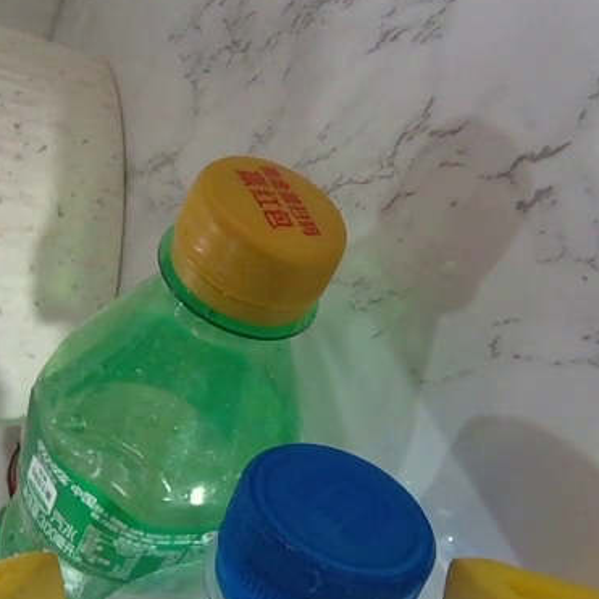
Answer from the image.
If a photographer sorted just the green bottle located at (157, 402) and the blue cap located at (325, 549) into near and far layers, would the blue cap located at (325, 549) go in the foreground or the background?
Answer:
the foreground
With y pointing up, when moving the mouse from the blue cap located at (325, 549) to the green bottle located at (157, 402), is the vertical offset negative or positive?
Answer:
positive
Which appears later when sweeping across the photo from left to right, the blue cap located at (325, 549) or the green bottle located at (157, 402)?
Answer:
the blue cap
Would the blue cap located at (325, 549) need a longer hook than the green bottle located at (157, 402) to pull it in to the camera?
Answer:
no
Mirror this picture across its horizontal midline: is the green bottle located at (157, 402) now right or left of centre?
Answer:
left
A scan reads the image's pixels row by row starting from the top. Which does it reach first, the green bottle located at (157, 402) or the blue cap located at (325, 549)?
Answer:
the green bottle
